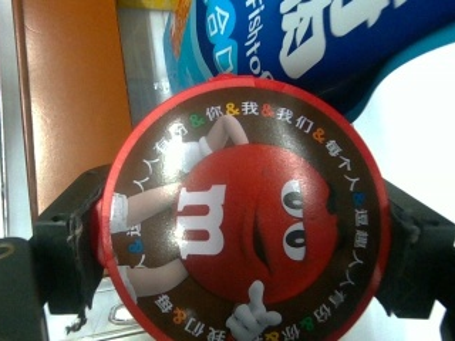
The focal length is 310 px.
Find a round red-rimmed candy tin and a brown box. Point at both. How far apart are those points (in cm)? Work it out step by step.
Round red-rimmed candy tin: pixel (243, 216), depth ≈ 7.4 cm
Brown box: pixel (71, 77), depth ≈ 14.4 cm
Offset in the image plane ≈ 8.8 cm
Depth offset = 14.4 - 7.4 = 7.0 cm
Distance = sqrt(offset in the image plane^2 + depth offset^2) = sqrt(8.8^2 + 7.0^2) = 11.2 cm
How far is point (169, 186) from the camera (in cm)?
7.3
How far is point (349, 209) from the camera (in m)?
0.07
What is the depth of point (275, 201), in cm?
7.3
